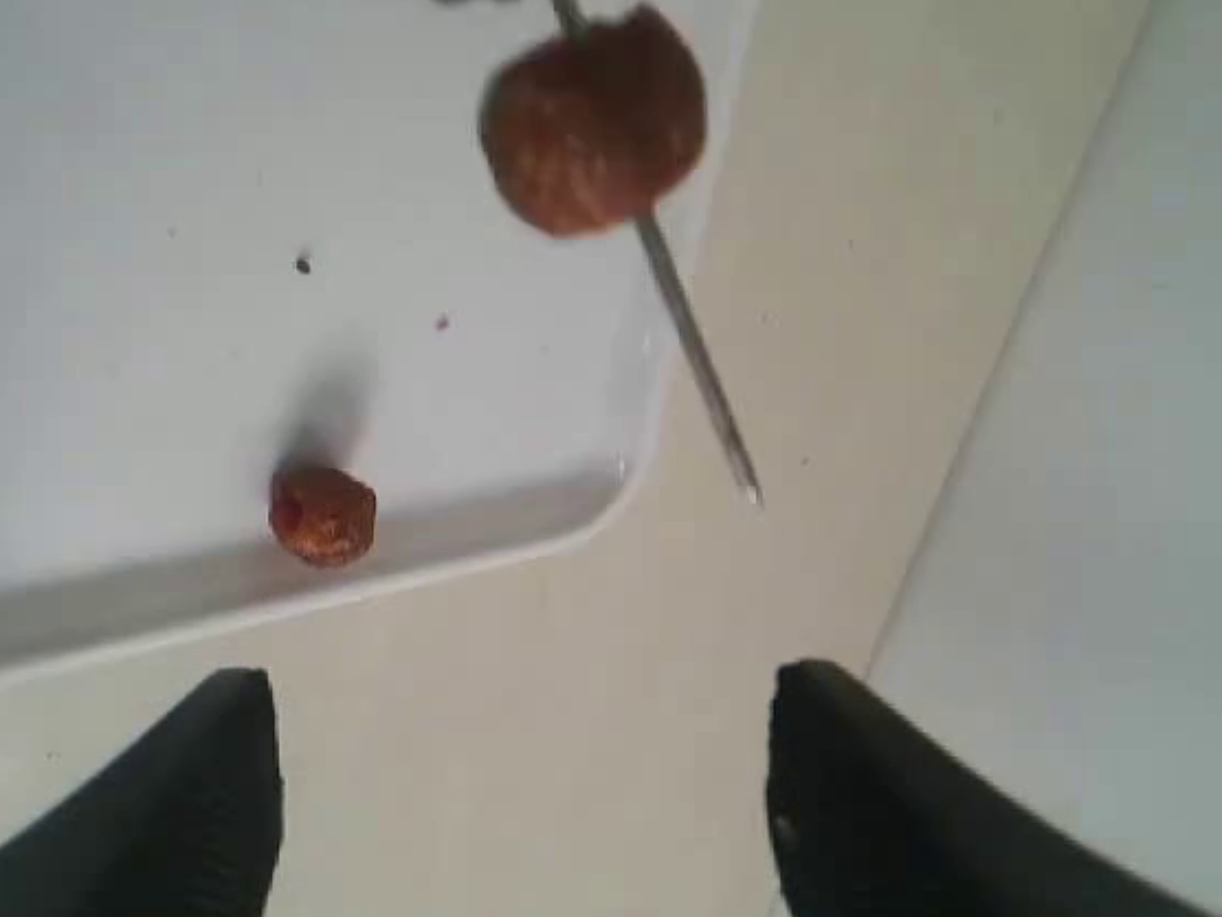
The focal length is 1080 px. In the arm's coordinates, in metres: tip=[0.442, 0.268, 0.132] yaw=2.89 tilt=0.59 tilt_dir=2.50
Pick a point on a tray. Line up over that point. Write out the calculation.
Tray: at (86, 161)
Going straight down, the gripper lands at: (145, 270)
Error right in the image ≈ -0.006 m
Error up in the image ≈ 0.024 m
Image right, in the arm's axes = (cos(yaw), sin(yaw)) = (cos(2.89), sin(2.89)) = (-0.969, 0.249)
Image up, in the arm's axes = (-sin(yaw), cos(yaw)) = (-0.249, -0.969)
Move = error right × image right + error up × image up = -0.006 × (-0.969, 0.249) + 0.024 × (-0.249, -0.969) = (0.000, -0.025) m
Goal = tip + move = (0.442, 0.268) + (0.000, -0.025) = (0.442, 0.243) m
Distance to move = √(0.000² + (-0.025)²) = 0.025 m
Lined up to begin with (within 0.02 m)? 0.025 ≥ 0.02, so no
